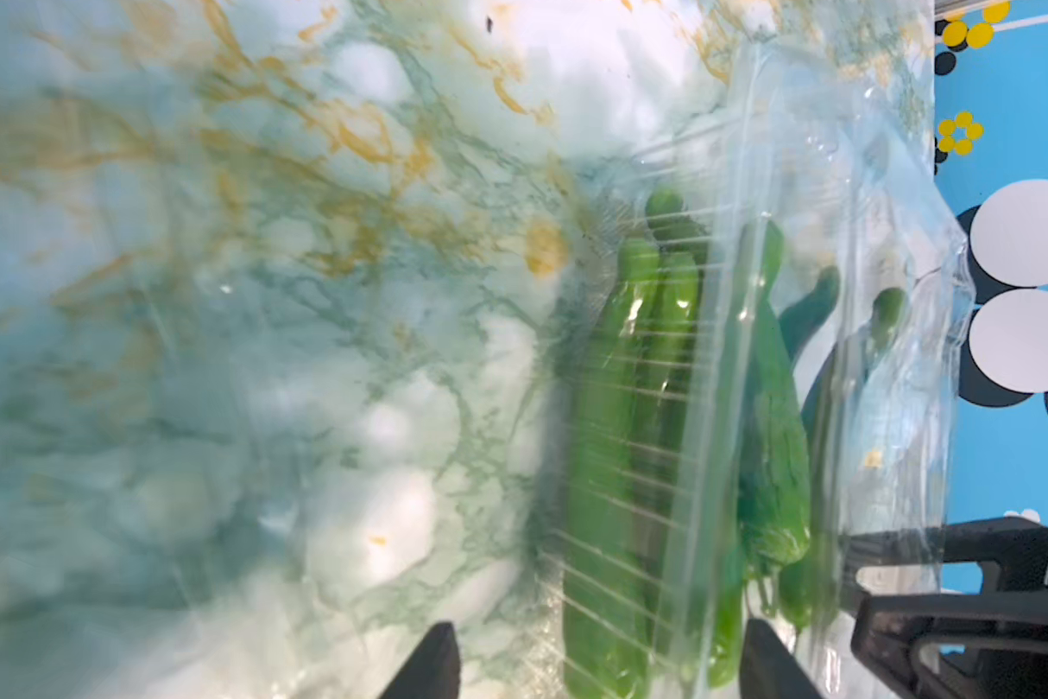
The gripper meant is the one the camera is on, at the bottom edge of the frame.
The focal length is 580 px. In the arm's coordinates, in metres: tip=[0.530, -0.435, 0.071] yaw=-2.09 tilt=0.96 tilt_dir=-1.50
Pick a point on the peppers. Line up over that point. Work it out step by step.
Peppers: pixel (611, 465)
Where the gripper would land: (426, 582)
Error right in the picture ≈ 0.043 m
Error up in the picture ≈ 0.019 m
Picture right, in the arm's axes = (cos(yaw), sin(yaw)) = (cos(-2.09), sin(-2.09)) = (-0.496, -0.868)
Picture up, in the arm's axes = (-sin(yaw), cos(yaw)) = (0.868, -0.496)
Move = error right * picture right + error up * picture up = 0.043 * (-0.496, -0.868) + 0.019 * (0.868, -0.496) = (-0.005, -0.047) m
New position = tip + move = (0.530, -0.435) + (-0.005, -0.047) = (0.525, -0.482) m
Distance to move = sqrt((-0.005)^2 + (-0.047)^2) = 0.047 m
Lined up to begin with (within 0.02 m)? 0.047 >= 0.02, so no
